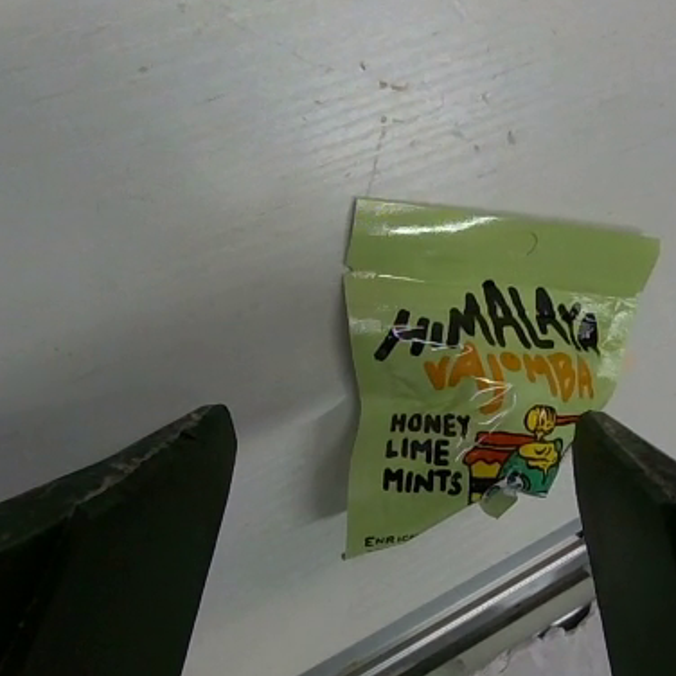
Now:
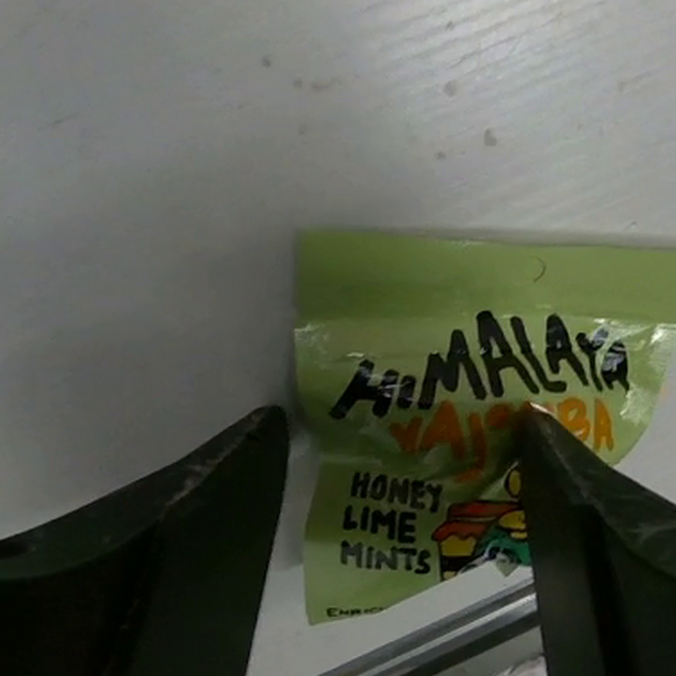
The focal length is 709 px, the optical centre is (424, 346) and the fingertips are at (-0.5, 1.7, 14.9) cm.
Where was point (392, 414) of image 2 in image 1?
[426, 354]
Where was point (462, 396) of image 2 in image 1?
[480, 340]
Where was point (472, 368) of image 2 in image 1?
[483, 322]
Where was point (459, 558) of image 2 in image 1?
[486, 479]
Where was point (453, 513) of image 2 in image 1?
[480, 441]
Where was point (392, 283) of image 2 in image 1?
[423, 249]
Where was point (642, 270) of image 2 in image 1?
[607, 251]
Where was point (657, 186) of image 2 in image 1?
[619, 183]
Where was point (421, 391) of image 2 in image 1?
[448, 334]
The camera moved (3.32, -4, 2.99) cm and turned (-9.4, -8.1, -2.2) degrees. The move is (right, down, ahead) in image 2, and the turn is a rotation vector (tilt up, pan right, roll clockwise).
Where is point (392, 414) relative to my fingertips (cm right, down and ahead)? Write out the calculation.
Same point in image 1: (426, 354)
Lens distortion: small
With the camera's turn undone = (426, 354) rotated by (9.4, 8.1, 2.2) degrees = (530, 238)
Parallax in y = 238 − 414 = -176 px
Pixels from centre = 238 − 346 = -108 px
Depth = (focal length × move down − pixels from centre × move ahead) / parallax = (709 × (-4) − (-108) × 2.99) / (-176) = (-2836 − (-322.92)) / (-176) = -2513.08 / (-176) = 14.3 cm
Right of the camera = (x − centre x) × depth / focal length = (392 − 424) × 14.3 / 709 = -0.6 cm
Down from the camera = (y − centre y) × depth / focal length = (414 − 346) × 14.3 / 709 = 1.4 cm
From the fingertips = (right, down, depth) − fingertips = (-0.6, 1.4, 14.3) − (-0.5, 1.7, 14.9) = (-0.1, -0.3, -0.6) cm
Between the fingers? yes
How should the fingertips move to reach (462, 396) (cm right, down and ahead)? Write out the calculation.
Same point in image 1: (480, 340)
Lens distortion: small
With the camera's turn undone = (480, 340) rotated by (9.4, 8.1, 2.2) degrees = (587, 225)
Parallax in y = 225 − 396 = -171 px
Pixels from centre = 225 − 346 = -121 px
Depth = (focal length × move down − pixels from centre × move ahead) / parallax = (709 × (-4) − (-121) × 2.99) / (-171) = (-2836 − (-361.79)) / (-171) = -2474.21 / (-171) = 14.5 cm
Right of the camera = (x − centre x) × depth / focal length = (462 − 424) × 14.5 / 709 = 0.8 cm
Down from the camera = (y − centre y) × depth / focal length = (396 − 346) × 14.5 / 709 = 1.0 cm
From the fingertips = (right, down, depth) − fingertips = (0.8, 1.0, 14.5) − (-0.5, 1.7, 14.9) = (1.3, -0.7, -0.4) cm
Between the fingers? yes
